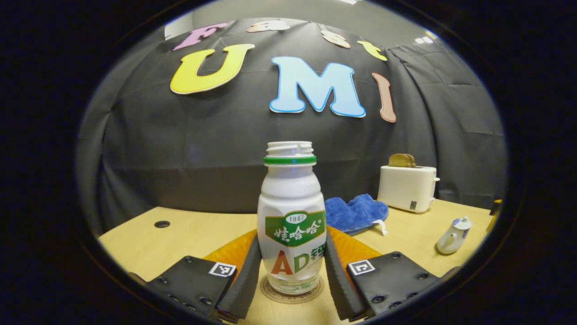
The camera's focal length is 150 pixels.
What's the z-distance of the spot at (369, 147) from the camera? A rough figure will do.
It's 55 centimeters away.
Tell me how far into the scene the spot at (251, 235) sits, measured from the camera. A rough figure will do.
Looks like 12 centimeters.
What distance is the spot at (304, 112) from the camera at? A rough figure will do.
Roughly 48 centimeters from the viewpoint.
How far away does the spot at (390, 234) sit from the point where this was shot? A rough figure will do.
26 centimeters or so.
depth of the spot at (298, 218)
A rough figure will do.
About 9 centimeters from the camera.
